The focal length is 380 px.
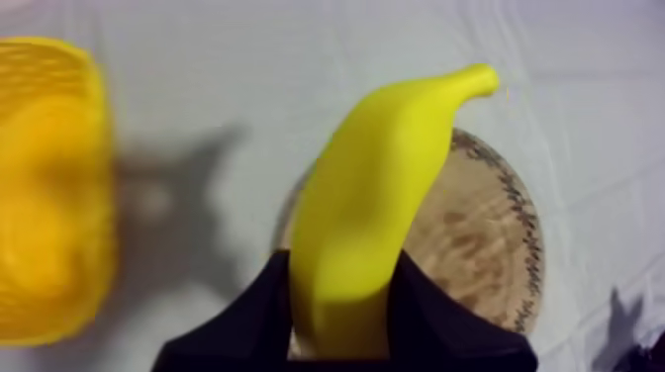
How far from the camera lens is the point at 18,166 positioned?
289mm

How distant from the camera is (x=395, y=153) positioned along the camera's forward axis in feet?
0.342

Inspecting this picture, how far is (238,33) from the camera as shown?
0.380m

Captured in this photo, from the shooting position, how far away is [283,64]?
387mm

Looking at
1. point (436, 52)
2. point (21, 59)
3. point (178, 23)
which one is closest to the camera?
point (21, 59)

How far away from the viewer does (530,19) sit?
503mm

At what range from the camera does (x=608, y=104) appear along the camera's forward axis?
522 mm

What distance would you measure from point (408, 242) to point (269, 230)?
14.2 cm

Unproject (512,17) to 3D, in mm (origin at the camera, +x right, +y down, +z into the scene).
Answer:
(272, -260, 490)

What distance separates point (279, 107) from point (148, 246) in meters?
0.189

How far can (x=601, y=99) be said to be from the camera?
0.519 m

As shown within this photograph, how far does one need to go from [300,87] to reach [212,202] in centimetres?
14.8

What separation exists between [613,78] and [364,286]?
0.706 metres

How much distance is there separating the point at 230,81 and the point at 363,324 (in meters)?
0.319

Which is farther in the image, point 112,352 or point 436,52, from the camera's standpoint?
point 436,52

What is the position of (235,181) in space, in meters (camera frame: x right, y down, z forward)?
(-0.093, -0.007, 0.359)

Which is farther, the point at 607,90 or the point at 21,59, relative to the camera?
the point at 607,90

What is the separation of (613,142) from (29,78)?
2.566 feet

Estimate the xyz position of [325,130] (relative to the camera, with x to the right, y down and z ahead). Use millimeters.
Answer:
(-7, -60, 387)

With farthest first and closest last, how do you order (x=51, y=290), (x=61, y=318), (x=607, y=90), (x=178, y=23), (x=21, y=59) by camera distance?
1. (x=607, y=90)
2. (x=178, y=23)
3. (x=51, y=290)
4. (x=61, y=318)
5. (x=21, y=59)

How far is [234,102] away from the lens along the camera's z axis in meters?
0.369

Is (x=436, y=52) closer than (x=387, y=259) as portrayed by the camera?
No

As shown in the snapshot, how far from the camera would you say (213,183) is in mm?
353
